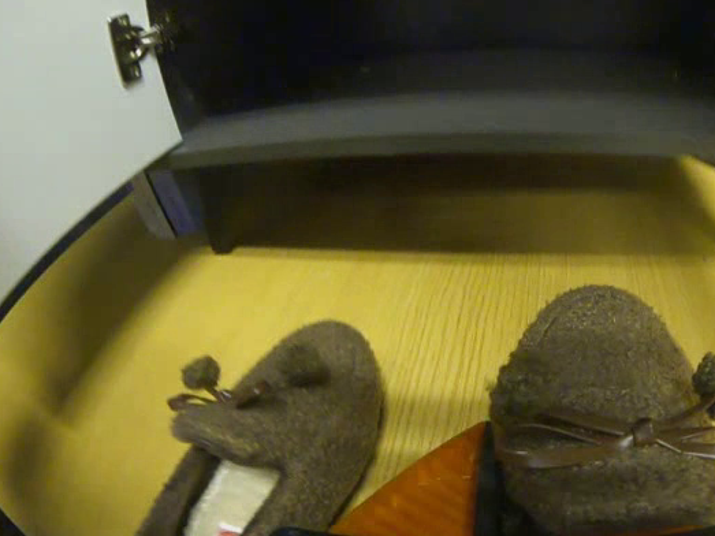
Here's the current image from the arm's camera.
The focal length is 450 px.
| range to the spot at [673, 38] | 338 mm |
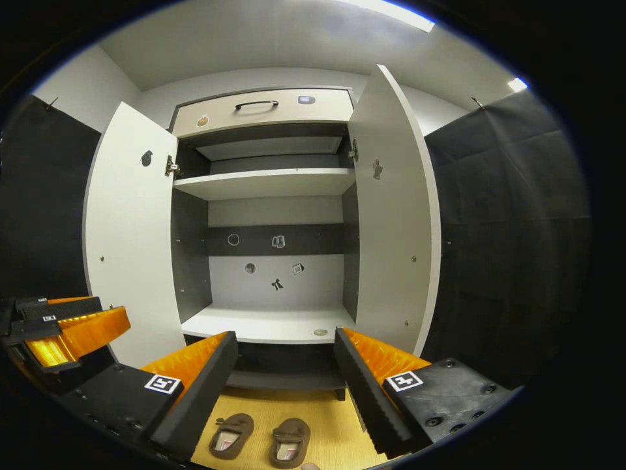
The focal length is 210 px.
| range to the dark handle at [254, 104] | 451 mm |
